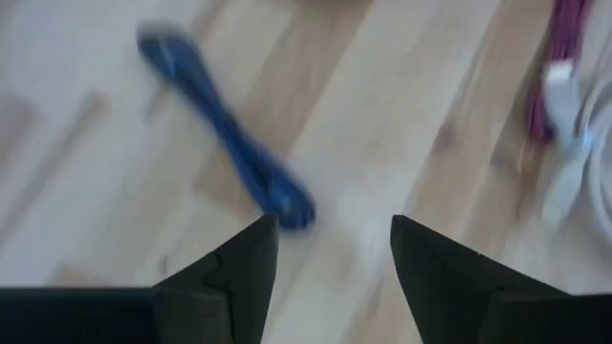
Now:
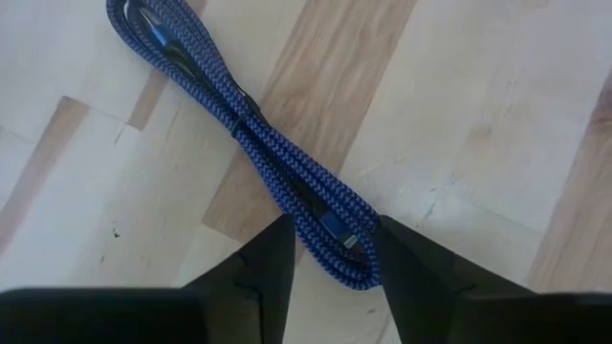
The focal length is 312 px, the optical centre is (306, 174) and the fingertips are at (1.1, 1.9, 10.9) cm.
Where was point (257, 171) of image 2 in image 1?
[232, 157]
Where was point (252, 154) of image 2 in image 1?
[230, 145]
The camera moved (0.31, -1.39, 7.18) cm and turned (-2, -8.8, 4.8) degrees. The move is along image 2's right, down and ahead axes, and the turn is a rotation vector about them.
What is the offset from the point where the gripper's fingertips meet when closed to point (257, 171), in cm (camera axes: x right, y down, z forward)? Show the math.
Match in image 1: (232, 157)
Lens distortion: small
With the camera's turn undone = (232, 157) rotated by (2, 8.8, -4.8) degrees = (279, 151)
Parallax in x = 279 - 257 = 22 px
Pixels from centre = 279 - 306 = -27 px
Depth = (focal length * move right - pixels from centre * move ahead) / parallax = (312 * 0.31 - (-27) * 7.18) / 22 = (96.72 - (-193.86)) / 22 = 290.58 / 22 = 13.2 cm
Right of the camera = (x - centre x) * depth / focal length = (257 - 306) * 13.2 / 312 = -2.1 cm
Down from the camera = (y - centre y) * depth / focal length = (171 - 174) * 13.2 / 312 = -0.1 cm
Offset = (right, down, depth) - fingertips = (-2.1, -0.1, 13.2) - (1.1, 1.9, 10.9) = (-3.2, -2.0, 2.3) cm
Between the fingers? no
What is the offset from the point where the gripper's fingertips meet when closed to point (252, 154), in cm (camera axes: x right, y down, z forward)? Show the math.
Match in image 1: (230, 145)
Lens distortion: small
With the camera's turn undone = (230, 145) rotated by (2, 8.8, -4.8) degrees = (277, 139)
Parallax in x = 277 - 252 = 25 px
Pixels from centre = 277 - 306 = -29 px
Depth = (focal length * move right - pixels from centre * move ahead) / parallax = (312 * 0.31 - (-29) * 7.18) / 25 = (96.72 - (-208.22)) / 25 = 304.94 / 25 = 12.2 cm
Right of the camera = (x - centre x) * depth / focal length = (252 - 306) * 12.2 / 312 = -2.1 cm
Down from the camera = (y - centre y) * depth / focal length = (154 - 174) * 12.2 / 312 = -0.8 cm
Offset = (right, down, depth) - fingertips = (-2.1, -0.8, 12.2) - (1.1, 1.9, 10.9) = (-3.2, -2.7, 1.3) cm
Between the fingers? no
